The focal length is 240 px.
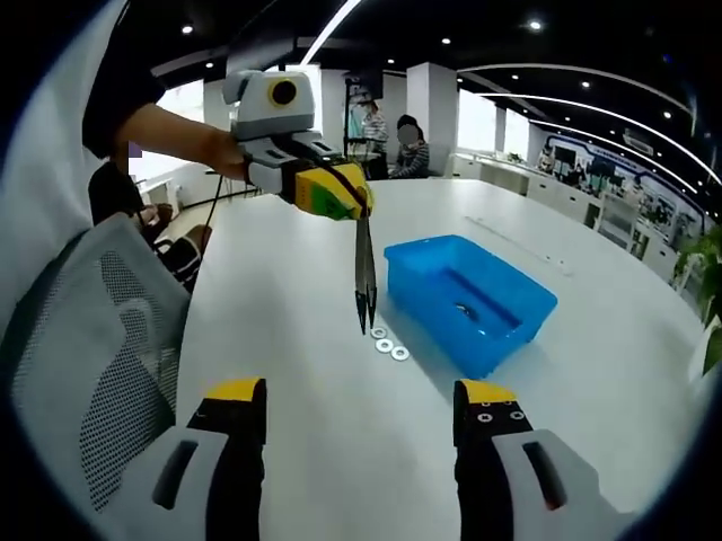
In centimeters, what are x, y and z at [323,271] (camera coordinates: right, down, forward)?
(-5.3, -0.6, 32.3)

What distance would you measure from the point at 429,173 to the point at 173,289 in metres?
2.32

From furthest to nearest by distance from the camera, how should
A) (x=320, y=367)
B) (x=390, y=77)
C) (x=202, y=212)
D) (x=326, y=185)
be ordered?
1. (x=390, y=77)
2. (x=202, y=212)
3. (x=320, y=367)
4. (x=326, y=185)

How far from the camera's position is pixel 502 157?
4.41 metres

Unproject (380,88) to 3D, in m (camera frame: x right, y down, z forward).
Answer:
(0.148, -1.469, 1.445)

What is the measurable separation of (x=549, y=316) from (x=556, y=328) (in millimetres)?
24

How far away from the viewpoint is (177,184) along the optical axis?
124.08 inches

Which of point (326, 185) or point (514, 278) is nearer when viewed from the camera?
point (326, 185)

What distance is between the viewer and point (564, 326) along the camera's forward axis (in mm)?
215

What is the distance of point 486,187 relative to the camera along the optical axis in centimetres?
92.1

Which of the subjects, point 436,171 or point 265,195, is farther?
point 436,171

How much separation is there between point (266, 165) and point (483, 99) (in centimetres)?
641.1

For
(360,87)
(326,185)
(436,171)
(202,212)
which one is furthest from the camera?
(202,212)

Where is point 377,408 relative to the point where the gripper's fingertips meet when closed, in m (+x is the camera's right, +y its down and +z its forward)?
(0.008, 0.039, 0.034)

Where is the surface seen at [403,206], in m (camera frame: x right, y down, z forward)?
(0.105, -0.174, 0.581)

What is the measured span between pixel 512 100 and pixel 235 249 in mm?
6732

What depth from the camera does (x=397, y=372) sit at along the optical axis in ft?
0.62

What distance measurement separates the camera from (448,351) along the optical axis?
198mm

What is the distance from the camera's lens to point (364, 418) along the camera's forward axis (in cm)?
15.2

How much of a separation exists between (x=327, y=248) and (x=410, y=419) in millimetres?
288

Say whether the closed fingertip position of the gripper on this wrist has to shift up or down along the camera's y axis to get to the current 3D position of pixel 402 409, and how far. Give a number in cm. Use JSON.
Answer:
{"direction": "down", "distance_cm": 4.0}

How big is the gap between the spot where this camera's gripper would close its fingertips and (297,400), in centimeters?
7.5

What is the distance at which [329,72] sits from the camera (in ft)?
10.62

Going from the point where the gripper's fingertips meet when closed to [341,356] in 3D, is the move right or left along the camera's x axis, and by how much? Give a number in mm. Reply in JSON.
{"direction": "left", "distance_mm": 22}

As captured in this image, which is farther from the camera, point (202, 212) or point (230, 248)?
point (202, 212)

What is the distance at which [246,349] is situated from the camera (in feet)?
0.66

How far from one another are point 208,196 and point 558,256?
4750 millimetres
